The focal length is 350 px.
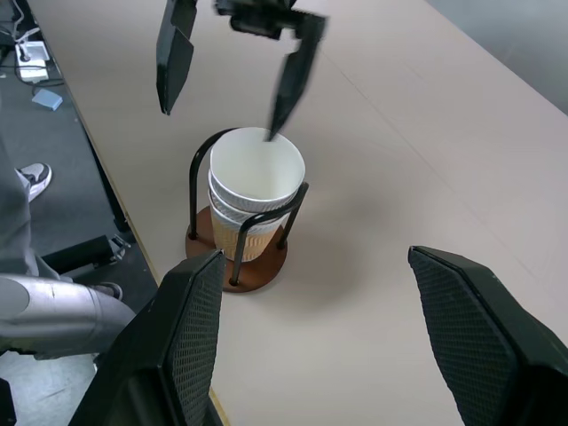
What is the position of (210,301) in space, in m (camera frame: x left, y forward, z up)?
(0.018, 0.088, -0.022)

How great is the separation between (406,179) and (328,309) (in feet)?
0.719

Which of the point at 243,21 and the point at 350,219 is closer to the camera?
the point at 243,21

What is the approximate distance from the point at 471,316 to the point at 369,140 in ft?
1.463

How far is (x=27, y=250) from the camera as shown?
755 mm

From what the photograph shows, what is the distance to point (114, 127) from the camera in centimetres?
40.4

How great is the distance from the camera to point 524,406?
0.062 m

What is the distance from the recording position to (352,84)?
54.9cm

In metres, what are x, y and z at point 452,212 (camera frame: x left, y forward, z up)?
(-0.222, 0.458, 0.003)

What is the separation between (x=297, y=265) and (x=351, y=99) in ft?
0.961

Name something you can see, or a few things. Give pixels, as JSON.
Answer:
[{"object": "wire cup holder", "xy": [237, 258]}]

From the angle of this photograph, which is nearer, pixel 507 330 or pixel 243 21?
pixel 507 330

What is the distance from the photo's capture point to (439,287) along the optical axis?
0.087 metres

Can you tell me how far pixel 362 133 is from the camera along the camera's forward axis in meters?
0.496

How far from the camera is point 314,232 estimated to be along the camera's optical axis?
389mm

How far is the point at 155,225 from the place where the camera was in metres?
0.352

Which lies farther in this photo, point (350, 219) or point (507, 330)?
point (350, 219)

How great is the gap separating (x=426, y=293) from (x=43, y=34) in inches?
22.10
